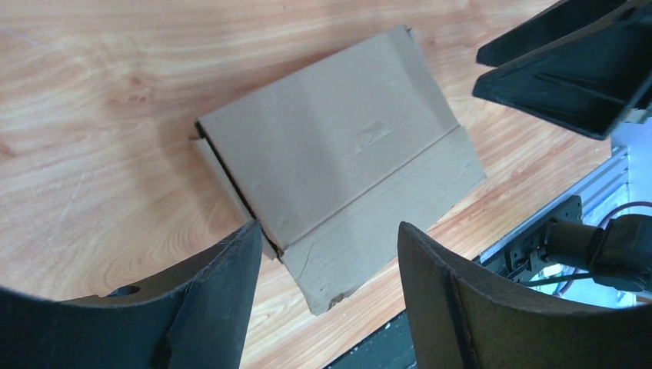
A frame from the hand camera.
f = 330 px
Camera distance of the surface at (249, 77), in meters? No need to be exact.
0.25 meters
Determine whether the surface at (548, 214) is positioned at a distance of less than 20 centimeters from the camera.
no
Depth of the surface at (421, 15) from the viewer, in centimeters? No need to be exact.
33 centimeters
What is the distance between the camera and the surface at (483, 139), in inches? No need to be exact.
16 inches
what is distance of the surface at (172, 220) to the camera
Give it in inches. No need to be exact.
9 inches
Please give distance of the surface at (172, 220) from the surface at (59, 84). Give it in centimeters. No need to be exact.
10 centimeters
